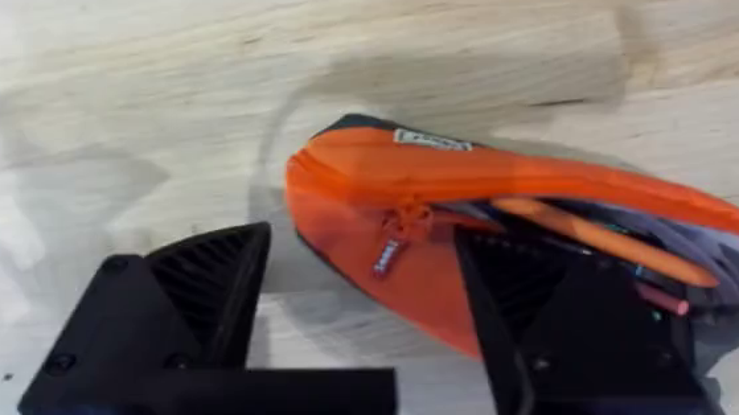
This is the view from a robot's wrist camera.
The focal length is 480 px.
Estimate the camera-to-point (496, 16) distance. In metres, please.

0.261 meters

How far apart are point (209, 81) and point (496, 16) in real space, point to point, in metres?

0.165 meters

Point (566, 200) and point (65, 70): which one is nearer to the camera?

point (566, 200)

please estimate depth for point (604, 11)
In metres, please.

0.257 meters

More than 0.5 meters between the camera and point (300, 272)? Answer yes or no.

no

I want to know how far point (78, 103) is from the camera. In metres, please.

0.283 meters

